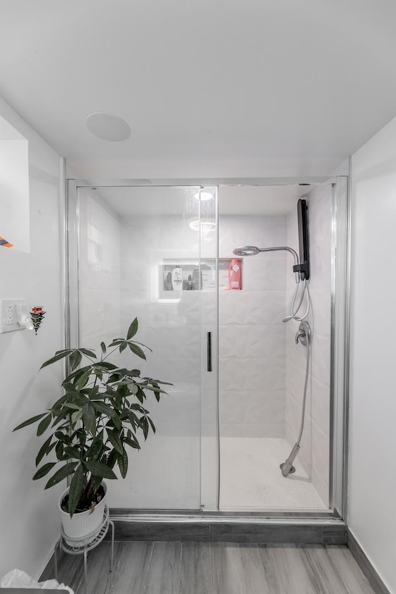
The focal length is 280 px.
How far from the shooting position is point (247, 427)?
2.60m

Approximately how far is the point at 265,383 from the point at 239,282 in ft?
3.14

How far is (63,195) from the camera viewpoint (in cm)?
160

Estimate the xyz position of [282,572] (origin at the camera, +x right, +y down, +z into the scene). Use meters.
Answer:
(0.43, 1.41, 1.43)

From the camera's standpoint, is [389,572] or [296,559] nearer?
[389,572]

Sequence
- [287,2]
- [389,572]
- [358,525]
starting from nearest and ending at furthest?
[287,2], [389,572], [358,525]

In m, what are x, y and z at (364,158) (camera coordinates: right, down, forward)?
(0.86, -0.72, 1.46)

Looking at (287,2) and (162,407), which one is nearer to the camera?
(287,2)

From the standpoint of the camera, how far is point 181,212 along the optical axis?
65.1 inches

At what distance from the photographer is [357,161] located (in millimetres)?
1517

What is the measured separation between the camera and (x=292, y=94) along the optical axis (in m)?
1.09

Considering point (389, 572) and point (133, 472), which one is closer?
point (389, 572)

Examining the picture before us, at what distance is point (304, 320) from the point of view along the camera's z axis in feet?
6.97

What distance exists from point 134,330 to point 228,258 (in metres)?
1.40

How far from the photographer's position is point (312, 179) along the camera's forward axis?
165cm

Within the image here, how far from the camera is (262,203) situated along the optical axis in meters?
2.22

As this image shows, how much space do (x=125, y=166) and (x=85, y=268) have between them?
0.66 metres

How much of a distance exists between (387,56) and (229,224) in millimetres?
1653

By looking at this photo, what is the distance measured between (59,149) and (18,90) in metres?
0.43

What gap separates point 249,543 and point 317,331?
1.33 m

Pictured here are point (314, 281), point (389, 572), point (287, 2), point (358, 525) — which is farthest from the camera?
point (314, 281)

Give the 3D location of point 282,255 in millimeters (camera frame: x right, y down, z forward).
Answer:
(762, -377, 2527)

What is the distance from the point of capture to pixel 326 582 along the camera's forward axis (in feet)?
4.52
